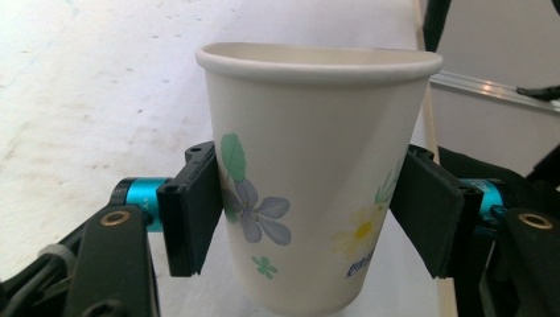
How far is the spot at (404,29) from the cup at (311,185) in centimetres? Number only. 25.3
Which is nearest the camera out of the spot at (177,19) and the cup at (311,185)? cup at (311,185)
Is the spot at (208,32) nearer than 12 cm to the camera or not? (Y/N) N
Check which of the spot at (242,77) and the spot at (404,29) is farther from the camera. spot at (404,29)
Depth to the spot at (367,70), please. Answer in centimetres. Number only. 5.9
what depth is the spot at (355,108) at
Answer in centimetres. Number only. 6.2
